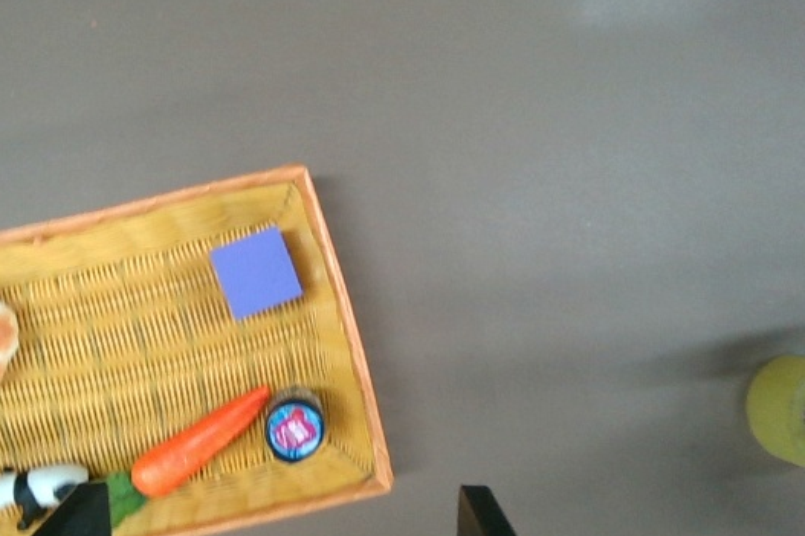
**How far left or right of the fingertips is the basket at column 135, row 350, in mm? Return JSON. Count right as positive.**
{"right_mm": -161}

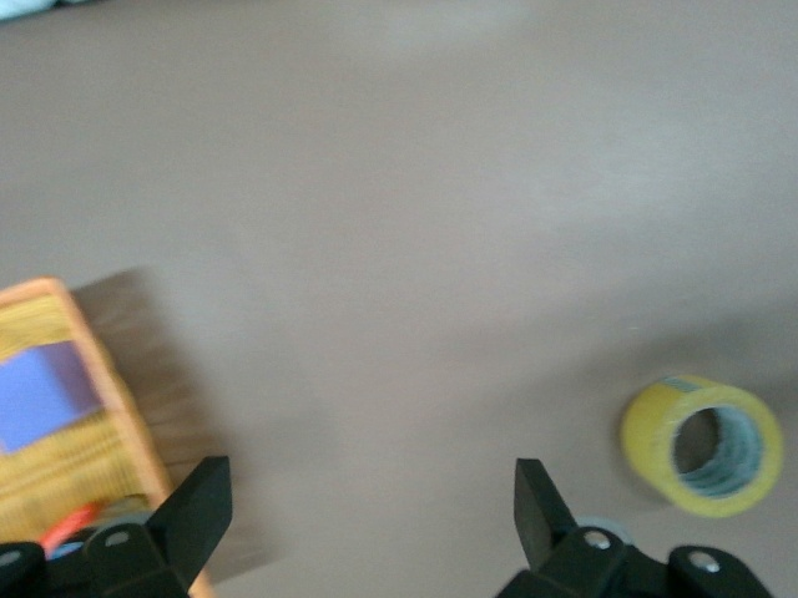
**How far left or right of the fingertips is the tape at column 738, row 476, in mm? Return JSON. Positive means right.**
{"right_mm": 292}

